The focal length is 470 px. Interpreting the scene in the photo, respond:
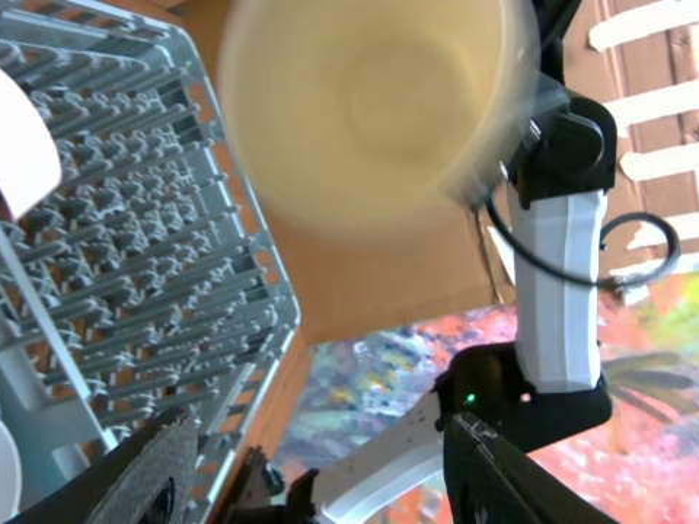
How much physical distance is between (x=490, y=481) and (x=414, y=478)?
17.20 inches

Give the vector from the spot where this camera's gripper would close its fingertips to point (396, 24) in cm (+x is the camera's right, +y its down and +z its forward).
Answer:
(3.0, -15.2, 14.1)

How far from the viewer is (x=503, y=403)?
40.7cm

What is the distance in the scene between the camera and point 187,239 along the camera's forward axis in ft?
2.20

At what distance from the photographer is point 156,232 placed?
0.60m

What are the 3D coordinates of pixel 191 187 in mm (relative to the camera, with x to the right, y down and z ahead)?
(-244, -115, 717)

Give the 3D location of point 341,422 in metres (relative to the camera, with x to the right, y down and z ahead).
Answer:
(-0.020, 0.381, 1.119)

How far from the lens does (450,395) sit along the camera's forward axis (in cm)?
43.4

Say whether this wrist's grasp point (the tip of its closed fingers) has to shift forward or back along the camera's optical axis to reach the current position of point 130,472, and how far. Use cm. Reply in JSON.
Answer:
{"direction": "back", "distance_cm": 3.1}

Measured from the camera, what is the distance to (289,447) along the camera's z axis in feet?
3.71

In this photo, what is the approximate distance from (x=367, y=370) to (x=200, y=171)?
0.59 m

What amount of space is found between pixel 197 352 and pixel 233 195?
10.38 inches

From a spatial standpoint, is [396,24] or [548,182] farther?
[548,182]

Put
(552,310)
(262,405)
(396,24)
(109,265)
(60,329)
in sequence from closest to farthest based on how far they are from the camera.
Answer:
(396,24) → (552,310) → (60,329) → (109,265) → (262,405)

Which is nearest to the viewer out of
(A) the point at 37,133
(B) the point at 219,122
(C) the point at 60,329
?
(A) the point at 37,133

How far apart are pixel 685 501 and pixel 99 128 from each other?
1.24 meters

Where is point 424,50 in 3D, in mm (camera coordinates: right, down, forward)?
(37, -105, 237)

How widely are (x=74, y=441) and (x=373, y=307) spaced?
2.425ft

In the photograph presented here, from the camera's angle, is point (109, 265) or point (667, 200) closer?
point (109, 265)

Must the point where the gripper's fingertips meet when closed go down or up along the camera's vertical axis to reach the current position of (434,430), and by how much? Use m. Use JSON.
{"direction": "down", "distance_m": 0.120}

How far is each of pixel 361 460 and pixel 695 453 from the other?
0.84m

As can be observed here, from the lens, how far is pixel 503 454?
0.07m

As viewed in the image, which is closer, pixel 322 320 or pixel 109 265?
pixel 109 265

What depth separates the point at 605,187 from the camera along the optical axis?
0.33m

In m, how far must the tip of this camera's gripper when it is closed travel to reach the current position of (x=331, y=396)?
1.05

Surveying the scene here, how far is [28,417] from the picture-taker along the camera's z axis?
32.8 centimetres

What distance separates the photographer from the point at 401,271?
1.00 meters
